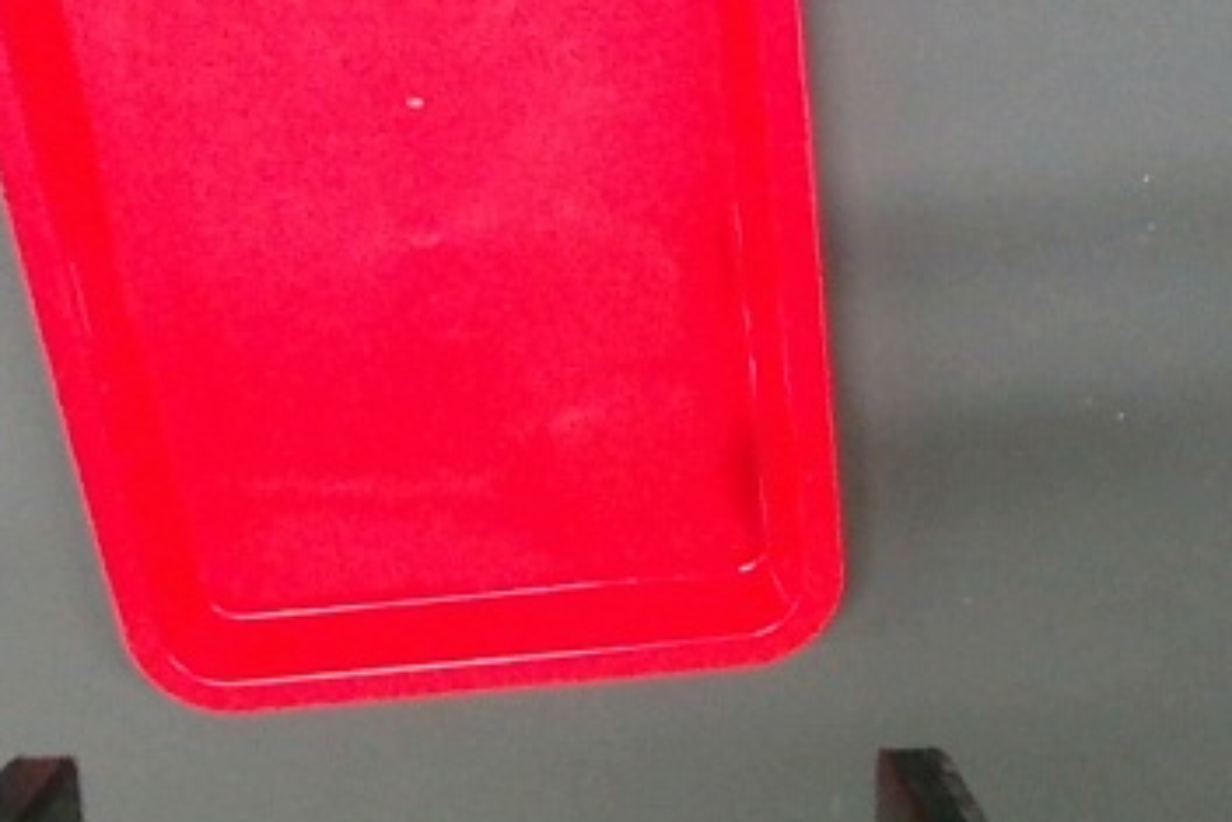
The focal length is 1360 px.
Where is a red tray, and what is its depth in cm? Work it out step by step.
Location: (404, 176)
Endpoints: (17, 253), (813, 154)
Size in the image = √((813 - 17)² + (253 - 154)²) = 802 px
Physical size ≈ 26.7 cm
Depth = focal length · physical size / size in the image = 1360 · 26.7 / 802 = 45.3 cm
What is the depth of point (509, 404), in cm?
49.2
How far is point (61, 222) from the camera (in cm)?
45.6
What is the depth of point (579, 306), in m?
0.48
